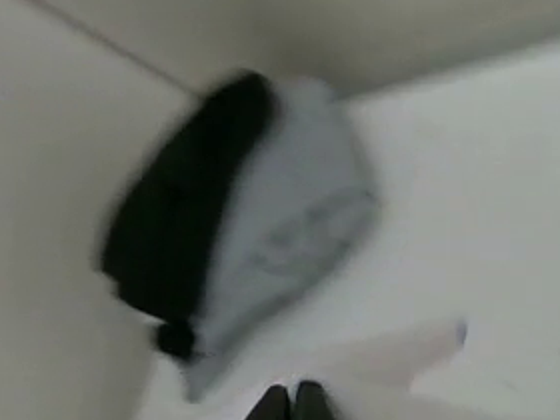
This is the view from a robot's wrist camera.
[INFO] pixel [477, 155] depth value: 47.6 cm
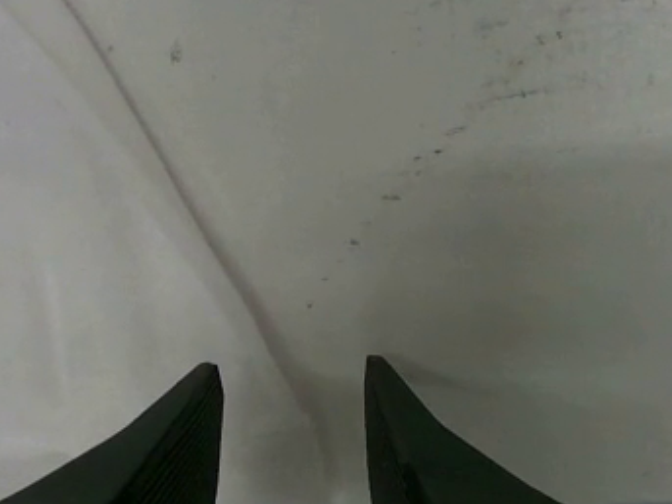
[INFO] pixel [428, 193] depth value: 14.0 cm
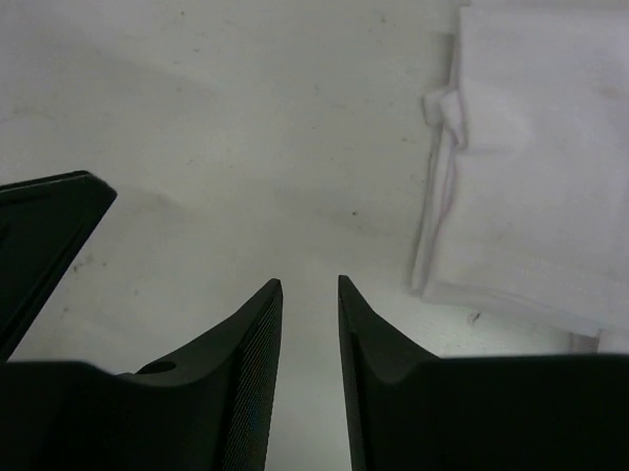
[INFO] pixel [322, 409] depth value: 25.8 cm
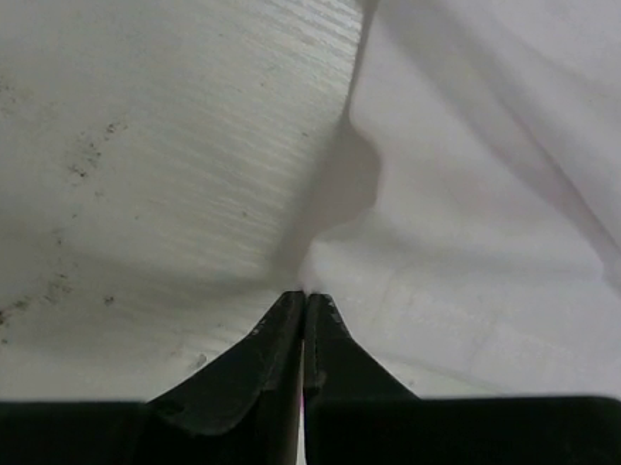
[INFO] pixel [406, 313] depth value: 17.4 cm
